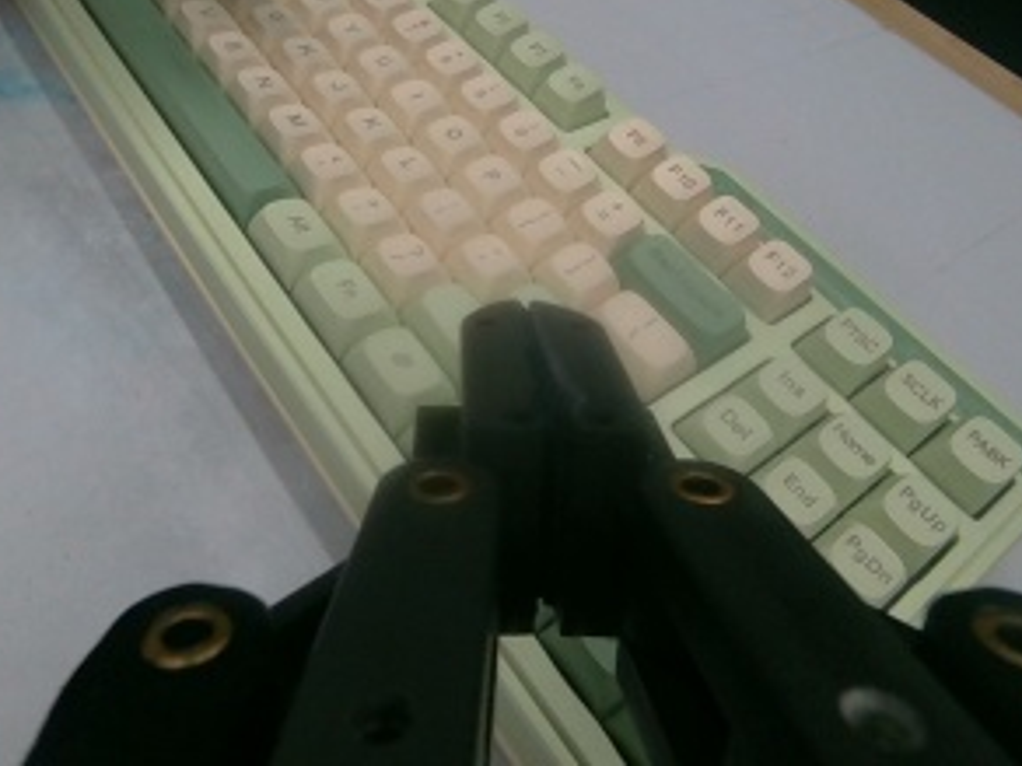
Starting from the centre of the picture, which direction leads toward the green space bar, left or right?
left
If a sheet were pulled sideways across the picture so it covered the green key at pixel (659, 267) before the green space bar, which side would it come from, right or left?
right
